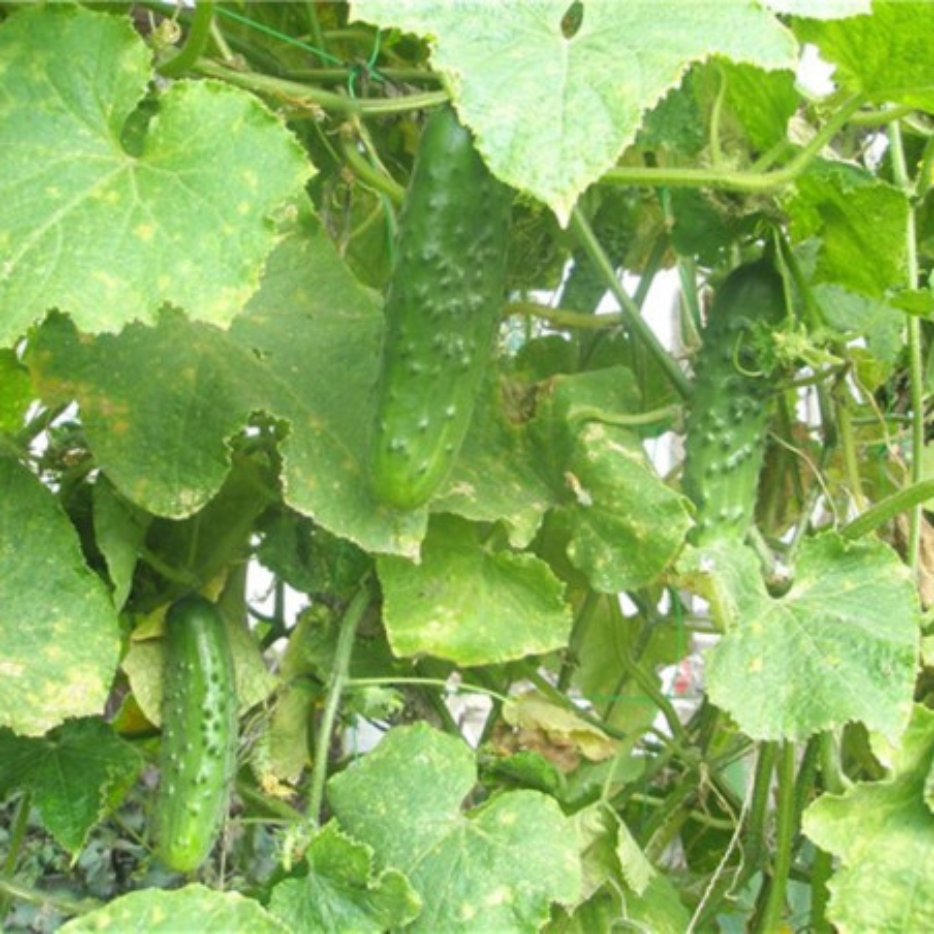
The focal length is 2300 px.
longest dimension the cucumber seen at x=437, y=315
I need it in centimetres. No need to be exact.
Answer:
17 centimeters
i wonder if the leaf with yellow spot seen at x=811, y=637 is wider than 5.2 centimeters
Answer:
Yes
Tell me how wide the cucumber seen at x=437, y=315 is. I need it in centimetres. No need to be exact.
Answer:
5 centimeters
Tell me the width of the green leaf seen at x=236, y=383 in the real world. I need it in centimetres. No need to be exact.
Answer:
15 centimeters
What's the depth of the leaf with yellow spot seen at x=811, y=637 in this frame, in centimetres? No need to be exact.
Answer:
97 centimeters
